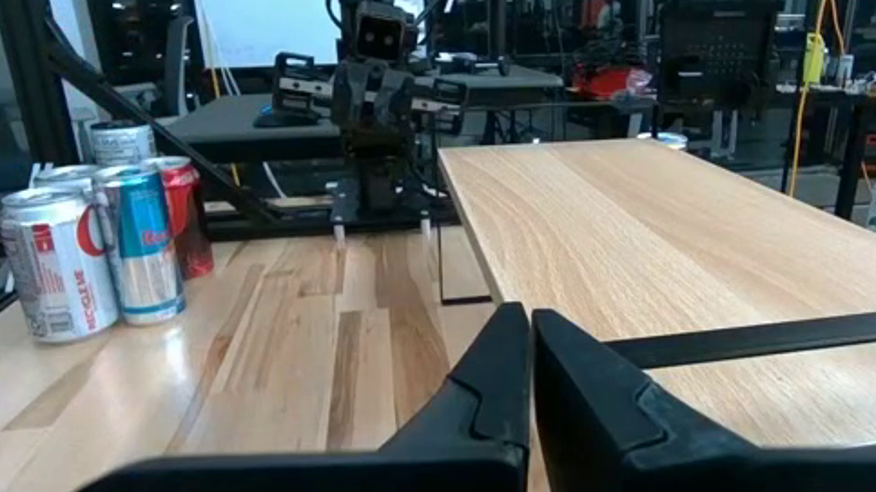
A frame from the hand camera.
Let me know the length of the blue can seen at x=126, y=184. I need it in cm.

About 14.0 cm

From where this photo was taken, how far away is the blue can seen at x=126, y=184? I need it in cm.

About 49.3 cm

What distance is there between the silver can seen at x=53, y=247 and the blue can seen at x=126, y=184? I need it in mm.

About 73 mm

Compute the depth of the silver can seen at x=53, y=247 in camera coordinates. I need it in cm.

About 45.8 cm

